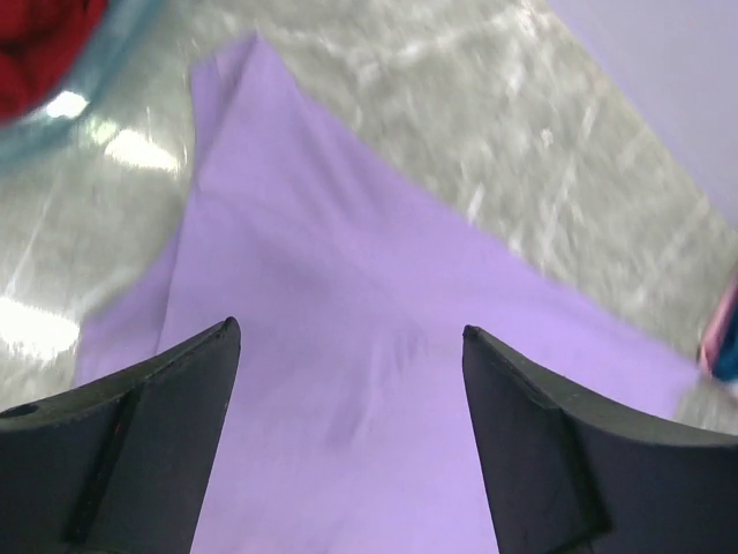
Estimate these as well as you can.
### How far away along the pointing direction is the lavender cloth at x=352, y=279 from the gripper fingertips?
14.8 cm or so.

